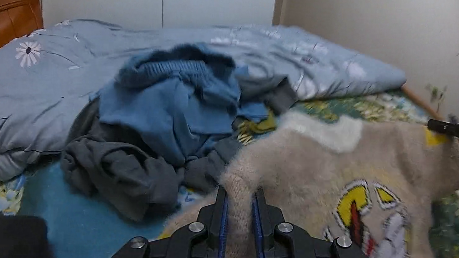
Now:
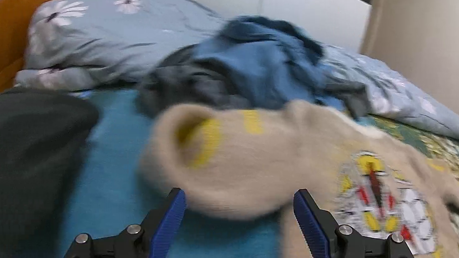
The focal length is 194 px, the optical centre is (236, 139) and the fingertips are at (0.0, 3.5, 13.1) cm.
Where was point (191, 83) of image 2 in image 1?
[107, 164]
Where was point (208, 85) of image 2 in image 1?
[123, 165]
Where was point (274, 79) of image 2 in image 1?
[187, 121]
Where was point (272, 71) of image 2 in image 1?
[183, 113]
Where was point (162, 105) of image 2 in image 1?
[91, 183]
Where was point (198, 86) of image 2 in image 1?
[114, 168]
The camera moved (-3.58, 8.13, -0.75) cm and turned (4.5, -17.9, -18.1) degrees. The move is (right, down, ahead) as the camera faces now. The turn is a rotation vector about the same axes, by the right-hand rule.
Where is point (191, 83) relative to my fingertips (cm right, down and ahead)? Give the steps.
Same point in image 1: (107, 164)
Lens distortion: large, but it has little effect on this depth
Without the rotation = (107, 164) rotated by (-4.5, 17.9, 18.1) degrees = (177, 148)
Disparity in y = 148 - 83 = 65 px
Pixels from centre = 148 - 139 = 9 px
Depth = (focal length * move down - pixels from centre * move ahead) / disparity = (194 * 8.13 - 9 * (-0.75)) / 65 = (1577.22 - (-6.75)) / 65 = 1583.97 / 65 = 24.4 cm
Right of the camera ~ -6.0 cm
Down from the camera ~ -7.6 cm
Offset = (right, down, depth) - fingertips = (-6.0, -7.6, 24.4) - (0.0, 3.5, 13.1) = (-6.0, -11.1, 11.3) cm
Between the fingers? no
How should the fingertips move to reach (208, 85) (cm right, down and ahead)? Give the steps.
Same point in image 1: (123, 165)
Lens distortion: large, but it has little effect on this depth
Without the rotation = (123, 165) rotated by (-4.5, 17.9, 18.1) degrees = (188, 153)
Disparity in y = 153 - 85 = 68 px
Pixels from centre = 153 - 139 = 14 px
Depth = (focal length * move down - pixels from centre * move ahead) / disparity = (194 * 8.13 - 14 * (-0.75)) / 68 = (1577.22 - (-10.5)) / 68 = 1587.72 / 68 = 23.3 cm
Right of the camera ~ -3.5 cm
Down from the camera ~ -6.8 cm
Offset = (right, down, depth) - fingertips = (-3.5, -6.8, 23.3) - (0.0, 3.5, 13.1) = (-3.5, -10.3, 10.2) cm
Between the fingers? no
